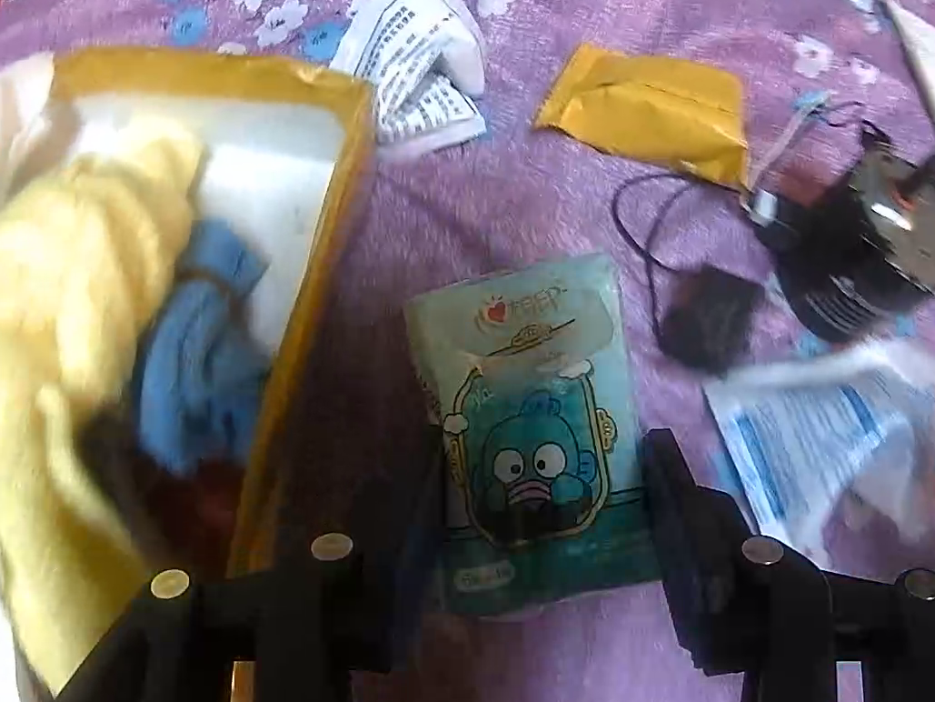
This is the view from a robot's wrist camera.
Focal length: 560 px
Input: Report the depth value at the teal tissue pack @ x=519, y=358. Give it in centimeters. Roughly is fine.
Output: 11 cm
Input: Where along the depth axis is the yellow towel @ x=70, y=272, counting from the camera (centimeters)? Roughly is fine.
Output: 8 cm
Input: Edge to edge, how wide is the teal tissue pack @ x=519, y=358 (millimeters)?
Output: 38 mm
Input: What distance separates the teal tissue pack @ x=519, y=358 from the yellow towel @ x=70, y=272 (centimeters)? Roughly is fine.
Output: 10 cm
